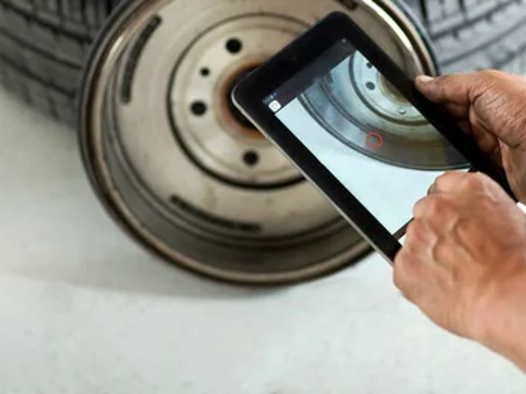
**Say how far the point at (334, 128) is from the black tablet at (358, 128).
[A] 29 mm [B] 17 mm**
[B] 17 mm

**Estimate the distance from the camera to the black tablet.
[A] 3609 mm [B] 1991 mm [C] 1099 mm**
[C] 1099 mm

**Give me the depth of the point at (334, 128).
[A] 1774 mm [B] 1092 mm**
[B] 1092 mm

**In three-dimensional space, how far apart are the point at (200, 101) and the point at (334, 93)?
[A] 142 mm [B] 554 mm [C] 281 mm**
[A] 142 mm

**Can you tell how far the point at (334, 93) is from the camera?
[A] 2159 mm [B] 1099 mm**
[B] 1099 mm

